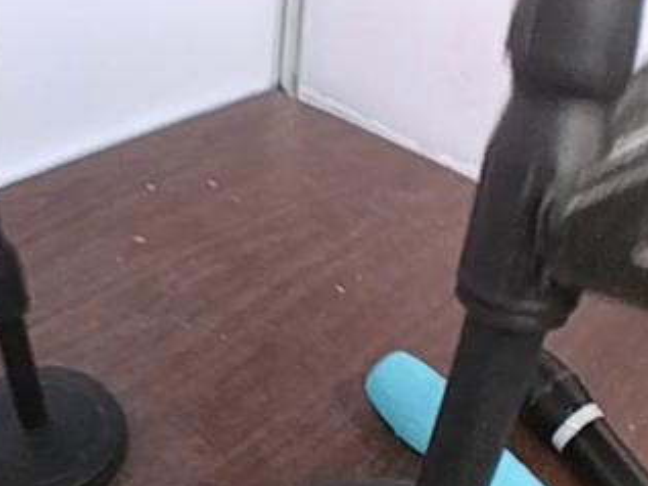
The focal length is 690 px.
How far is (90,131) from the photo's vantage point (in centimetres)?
70.6

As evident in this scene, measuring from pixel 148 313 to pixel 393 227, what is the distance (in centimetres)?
24.2

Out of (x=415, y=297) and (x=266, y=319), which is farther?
(x=415, y=297)

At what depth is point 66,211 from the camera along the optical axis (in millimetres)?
592

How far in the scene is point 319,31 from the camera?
866mm

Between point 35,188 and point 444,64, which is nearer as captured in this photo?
point 35,188

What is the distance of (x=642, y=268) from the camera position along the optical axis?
4.61 inches

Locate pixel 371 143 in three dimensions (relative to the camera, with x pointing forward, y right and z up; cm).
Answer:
(75.9, 5.3, 11.0)

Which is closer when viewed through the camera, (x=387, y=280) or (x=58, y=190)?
(x=387, y=280)

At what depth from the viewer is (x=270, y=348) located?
0.476 m

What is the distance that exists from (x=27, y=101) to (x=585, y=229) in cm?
63.3

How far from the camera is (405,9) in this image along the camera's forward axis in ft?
2.528

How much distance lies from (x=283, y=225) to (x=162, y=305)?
150 mm

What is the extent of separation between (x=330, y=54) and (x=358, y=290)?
17.08 inches

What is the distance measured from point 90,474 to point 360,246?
316mm

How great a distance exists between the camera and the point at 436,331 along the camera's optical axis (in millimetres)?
509

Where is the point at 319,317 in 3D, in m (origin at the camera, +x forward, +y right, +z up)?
(0.510, -0.003, -0.055)

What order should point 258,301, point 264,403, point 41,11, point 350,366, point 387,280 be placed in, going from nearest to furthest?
point 264,403 < point 350,366 < point 258,301 < point 387,280 < point 41,11

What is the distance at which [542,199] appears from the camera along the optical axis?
0.118 m

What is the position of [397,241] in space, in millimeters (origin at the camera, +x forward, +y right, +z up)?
(604, 65, 1)

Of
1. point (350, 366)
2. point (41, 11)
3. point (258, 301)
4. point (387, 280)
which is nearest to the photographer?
point (350, 366)

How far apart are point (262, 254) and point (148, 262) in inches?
3.73

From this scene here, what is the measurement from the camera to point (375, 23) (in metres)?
0.807
